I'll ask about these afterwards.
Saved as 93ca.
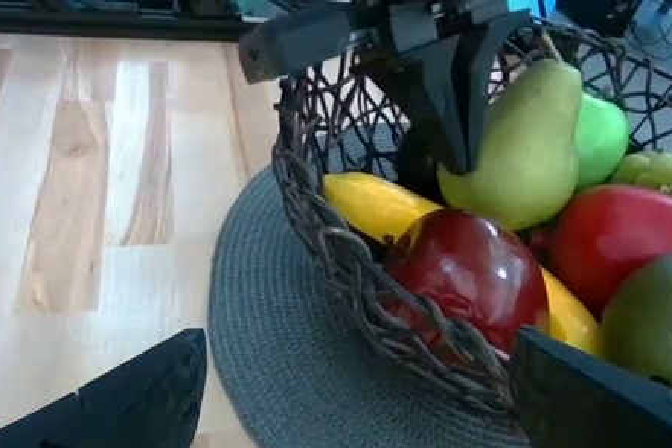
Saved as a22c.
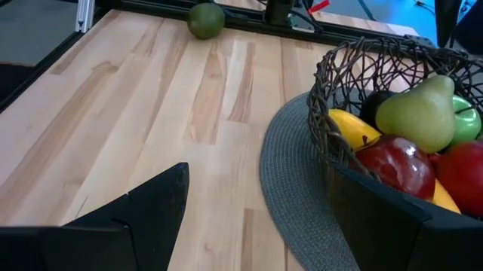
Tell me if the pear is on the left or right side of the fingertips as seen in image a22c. right
